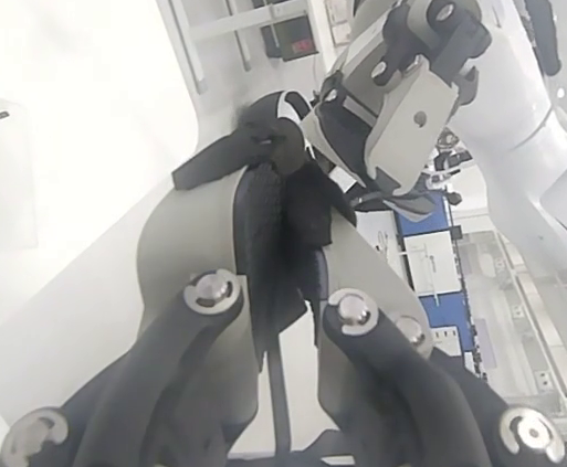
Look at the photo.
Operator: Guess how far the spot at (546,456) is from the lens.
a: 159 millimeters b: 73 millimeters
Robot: b
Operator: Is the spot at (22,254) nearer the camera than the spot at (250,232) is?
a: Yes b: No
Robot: b
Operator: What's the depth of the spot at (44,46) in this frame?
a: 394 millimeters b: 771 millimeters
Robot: a
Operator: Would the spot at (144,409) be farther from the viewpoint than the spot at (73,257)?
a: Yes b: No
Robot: b
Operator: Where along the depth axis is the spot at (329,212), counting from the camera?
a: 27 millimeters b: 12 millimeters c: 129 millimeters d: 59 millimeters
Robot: c
